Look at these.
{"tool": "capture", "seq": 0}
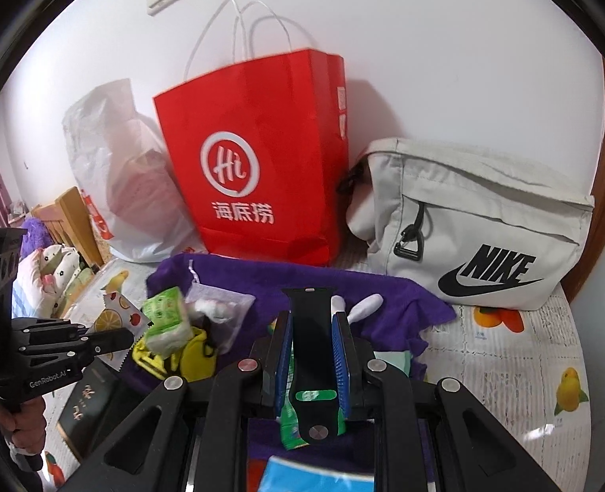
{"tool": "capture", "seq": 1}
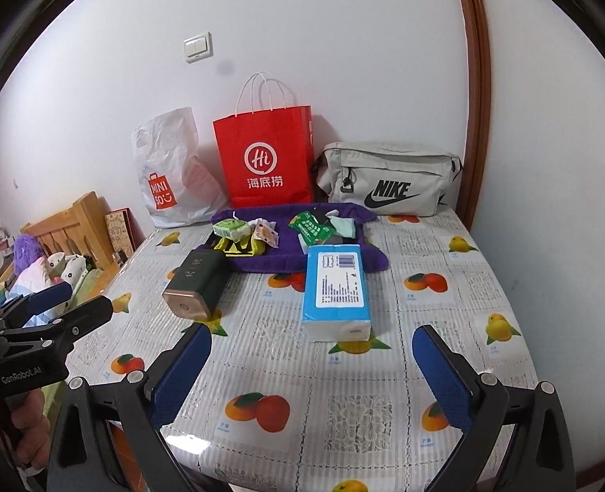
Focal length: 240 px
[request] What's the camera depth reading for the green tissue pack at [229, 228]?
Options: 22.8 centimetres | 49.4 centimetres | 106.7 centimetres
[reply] 49.4 centimetres
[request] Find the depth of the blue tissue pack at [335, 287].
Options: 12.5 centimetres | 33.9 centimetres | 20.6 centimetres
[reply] 33.9 centimetres
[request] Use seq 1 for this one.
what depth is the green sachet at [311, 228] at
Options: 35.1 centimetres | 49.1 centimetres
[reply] 49.1 centimetres
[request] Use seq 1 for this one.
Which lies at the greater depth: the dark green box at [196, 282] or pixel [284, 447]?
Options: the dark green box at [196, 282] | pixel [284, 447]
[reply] the dark green box at [196, 282]
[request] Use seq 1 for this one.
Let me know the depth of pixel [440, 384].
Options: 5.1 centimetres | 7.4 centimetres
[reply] 7.4 centimetres
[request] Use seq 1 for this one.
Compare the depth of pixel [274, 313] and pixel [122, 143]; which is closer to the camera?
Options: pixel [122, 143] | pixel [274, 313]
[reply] pixel [274, 313]
